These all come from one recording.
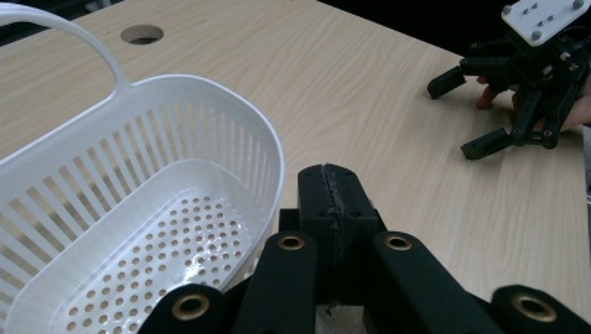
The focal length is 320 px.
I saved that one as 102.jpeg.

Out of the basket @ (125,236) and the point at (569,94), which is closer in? The basket @ (125,236)
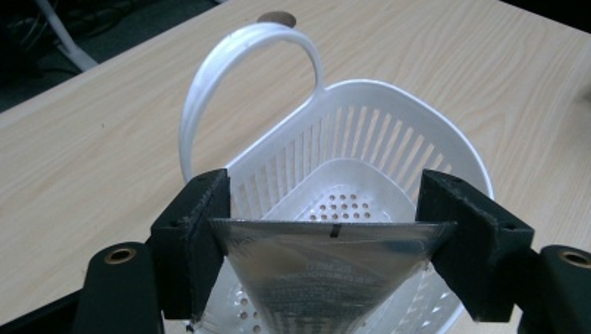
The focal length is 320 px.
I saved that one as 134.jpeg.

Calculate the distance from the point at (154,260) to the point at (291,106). 26.8 cm
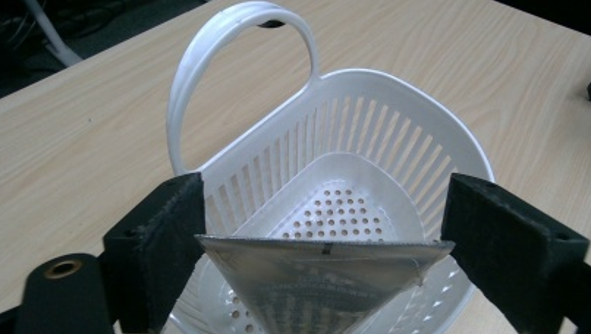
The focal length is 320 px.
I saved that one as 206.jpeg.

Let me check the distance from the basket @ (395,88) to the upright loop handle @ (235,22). 10.6 cm
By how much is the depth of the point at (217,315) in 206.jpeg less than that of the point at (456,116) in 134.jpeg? 12.2 cm
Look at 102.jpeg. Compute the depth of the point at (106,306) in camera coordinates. 19.7 cm
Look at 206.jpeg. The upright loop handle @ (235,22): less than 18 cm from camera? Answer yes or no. Yes
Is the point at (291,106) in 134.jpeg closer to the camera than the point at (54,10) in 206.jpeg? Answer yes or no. Yes
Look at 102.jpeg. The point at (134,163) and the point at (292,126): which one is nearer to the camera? The point at (134,163)
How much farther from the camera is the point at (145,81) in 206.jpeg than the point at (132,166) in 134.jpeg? 5.0 cm
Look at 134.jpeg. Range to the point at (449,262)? 8.3 cm
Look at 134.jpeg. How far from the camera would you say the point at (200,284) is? 7.4 cm
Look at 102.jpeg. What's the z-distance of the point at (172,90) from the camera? 19.1 cm
